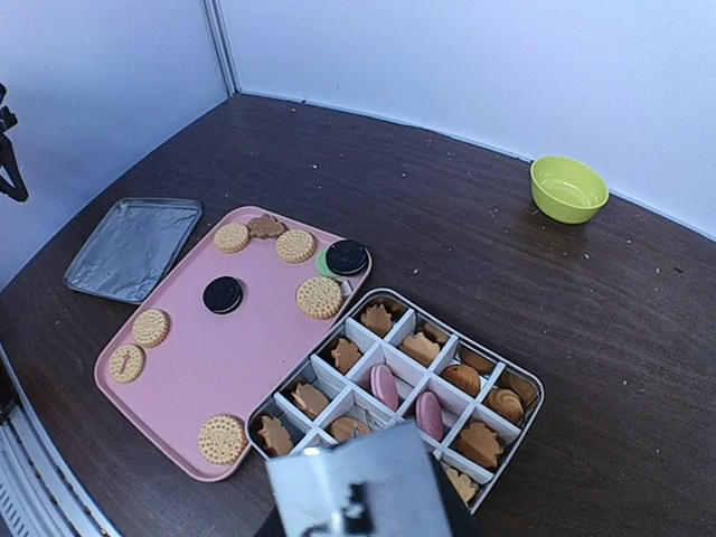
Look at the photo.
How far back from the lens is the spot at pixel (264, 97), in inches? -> 29.7 inches
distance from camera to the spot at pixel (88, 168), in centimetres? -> 59.3 centimetres
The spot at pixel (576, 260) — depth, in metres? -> 0.424 metres
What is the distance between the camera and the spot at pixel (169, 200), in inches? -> 21.0 inches
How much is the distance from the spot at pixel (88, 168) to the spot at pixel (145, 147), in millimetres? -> 140 millimetres
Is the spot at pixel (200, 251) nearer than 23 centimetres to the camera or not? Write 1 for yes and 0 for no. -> 0
